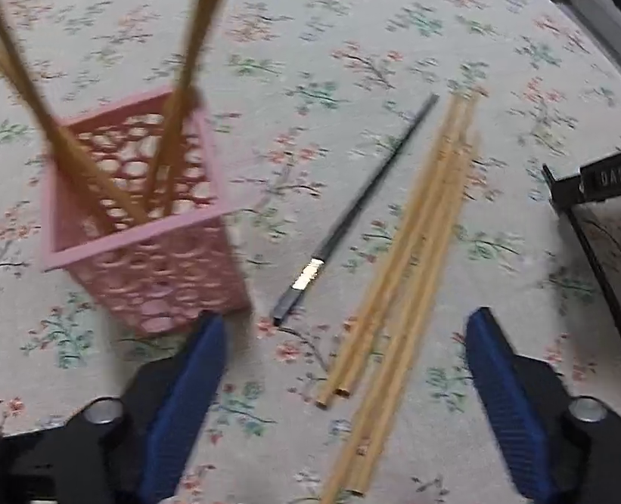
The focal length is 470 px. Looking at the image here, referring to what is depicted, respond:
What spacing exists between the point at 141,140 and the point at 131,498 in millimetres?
174

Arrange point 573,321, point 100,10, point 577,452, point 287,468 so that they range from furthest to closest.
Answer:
point 100,10 → point 573,321 → point 287,468 → point 577,452

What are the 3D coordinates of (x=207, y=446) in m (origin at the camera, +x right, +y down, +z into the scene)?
(-0.051, 0.096, 0.213)

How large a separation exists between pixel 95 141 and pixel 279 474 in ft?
0.579

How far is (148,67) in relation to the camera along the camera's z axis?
329 mm

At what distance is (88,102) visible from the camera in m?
0.314

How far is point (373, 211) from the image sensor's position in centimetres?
27.1

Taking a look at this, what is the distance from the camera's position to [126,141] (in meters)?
0.201

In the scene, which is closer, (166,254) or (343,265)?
(166,254)

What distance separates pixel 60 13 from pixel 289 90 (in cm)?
26.5

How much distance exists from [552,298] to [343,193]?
138mm

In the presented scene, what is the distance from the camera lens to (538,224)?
262mm

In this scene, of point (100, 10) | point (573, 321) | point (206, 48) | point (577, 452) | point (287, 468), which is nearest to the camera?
point (577, 452)

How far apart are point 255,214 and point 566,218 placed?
19.4 centimetres

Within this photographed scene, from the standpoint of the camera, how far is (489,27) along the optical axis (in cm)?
34.9

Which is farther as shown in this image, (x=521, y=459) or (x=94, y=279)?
(x=94, y=279)

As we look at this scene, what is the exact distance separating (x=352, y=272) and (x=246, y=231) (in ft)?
0.215

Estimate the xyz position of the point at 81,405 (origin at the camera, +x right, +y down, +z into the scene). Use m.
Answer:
(-0.123, 0.085, 0.220)

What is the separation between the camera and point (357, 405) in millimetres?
221

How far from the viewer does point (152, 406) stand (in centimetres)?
8.3

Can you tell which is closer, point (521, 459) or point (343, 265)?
point (521, 459)

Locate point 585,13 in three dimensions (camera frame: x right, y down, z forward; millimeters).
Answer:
(618, -527, 815)

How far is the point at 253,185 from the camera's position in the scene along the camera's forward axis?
28.2cm
